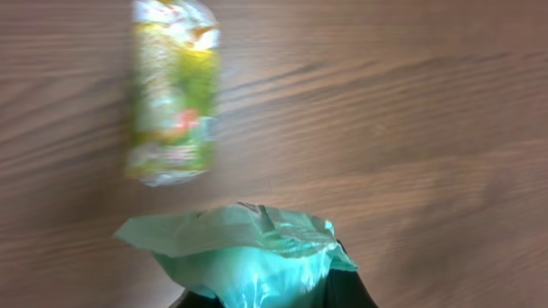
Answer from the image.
1. From the camera, how far is the point at column 540, row 286 (cm)? Roughly is fine.
44 cm
2. Find out if the point at column 526, row 151 is farther than 80 cm from the camera
(Y/N)
N
3. Distance of the point at column 450, row 248 from the lens (cm)? Roughly is fine.
37 cm
4. What's the z-distance of the point at column 295, row 294 from the camera (cm)? Roughly is fine.
6 cm
